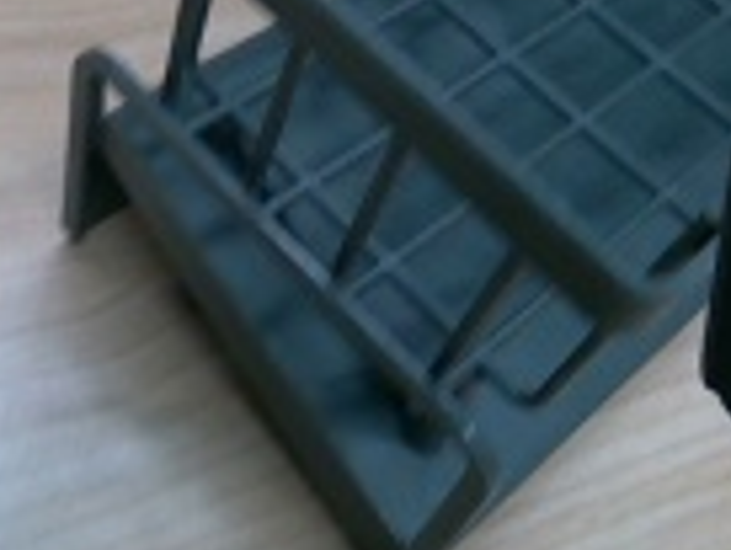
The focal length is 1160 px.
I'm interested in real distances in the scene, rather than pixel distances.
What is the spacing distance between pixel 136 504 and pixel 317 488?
3.3 centimetres

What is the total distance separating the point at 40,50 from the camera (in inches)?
9.89

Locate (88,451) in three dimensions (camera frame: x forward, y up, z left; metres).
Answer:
(0.210, -0.032, 0.051)

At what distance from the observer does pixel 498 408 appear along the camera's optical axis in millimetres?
203

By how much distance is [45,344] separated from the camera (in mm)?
217

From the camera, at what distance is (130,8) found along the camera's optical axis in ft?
0.872

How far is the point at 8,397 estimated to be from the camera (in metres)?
0.210

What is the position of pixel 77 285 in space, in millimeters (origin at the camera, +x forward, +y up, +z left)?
(225, -2, 57)

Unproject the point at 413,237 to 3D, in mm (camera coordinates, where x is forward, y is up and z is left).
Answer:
(220, 7, -8)

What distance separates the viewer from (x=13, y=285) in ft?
0.723

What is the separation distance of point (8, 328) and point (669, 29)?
0.169 meters

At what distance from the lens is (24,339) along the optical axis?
216 millimetres

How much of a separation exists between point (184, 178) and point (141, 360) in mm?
39

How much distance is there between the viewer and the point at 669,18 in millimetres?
284

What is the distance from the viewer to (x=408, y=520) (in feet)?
0.648

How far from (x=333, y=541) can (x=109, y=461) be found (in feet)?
0.140
